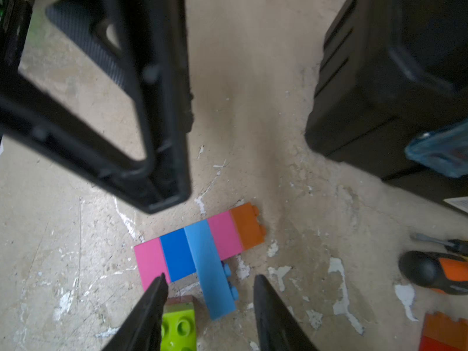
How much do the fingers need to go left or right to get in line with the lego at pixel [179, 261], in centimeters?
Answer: left by 2.2 cm
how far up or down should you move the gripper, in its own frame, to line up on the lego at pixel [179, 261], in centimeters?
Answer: down by 3.0 cm
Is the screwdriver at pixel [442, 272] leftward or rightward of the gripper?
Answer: right
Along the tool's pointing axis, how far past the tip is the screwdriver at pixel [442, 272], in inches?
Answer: 2.1 in
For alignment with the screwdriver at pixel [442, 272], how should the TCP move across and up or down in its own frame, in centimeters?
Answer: right by 19.8 cm, down by 5.6 cm
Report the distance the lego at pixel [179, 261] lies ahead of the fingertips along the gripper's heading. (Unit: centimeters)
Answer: 4.1 cm
